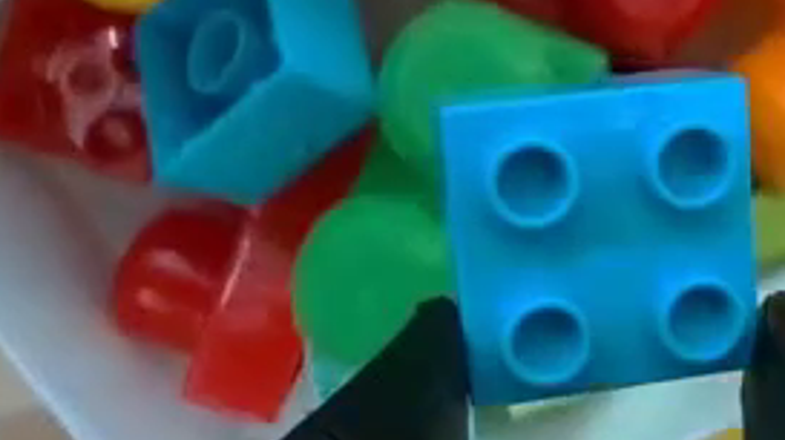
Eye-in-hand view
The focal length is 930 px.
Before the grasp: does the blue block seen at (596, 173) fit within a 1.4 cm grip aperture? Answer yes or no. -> no
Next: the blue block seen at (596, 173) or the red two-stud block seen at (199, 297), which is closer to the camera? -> The blue block is closest.
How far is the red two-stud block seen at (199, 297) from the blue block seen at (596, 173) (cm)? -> approx 10.4 cm
